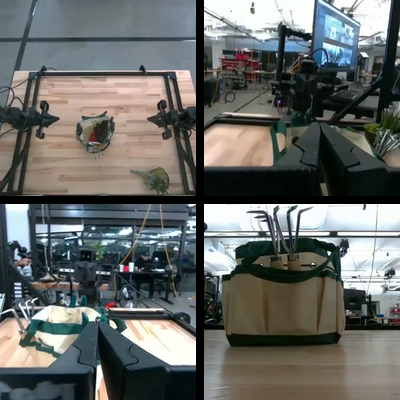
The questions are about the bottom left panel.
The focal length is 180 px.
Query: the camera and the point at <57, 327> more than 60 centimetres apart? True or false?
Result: False.
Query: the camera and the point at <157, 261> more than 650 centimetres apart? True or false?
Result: False.
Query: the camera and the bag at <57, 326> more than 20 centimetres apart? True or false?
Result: True.
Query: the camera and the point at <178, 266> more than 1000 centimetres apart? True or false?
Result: False.
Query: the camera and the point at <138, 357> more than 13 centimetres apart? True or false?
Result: False.
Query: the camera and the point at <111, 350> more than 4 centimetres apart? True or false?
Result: True.
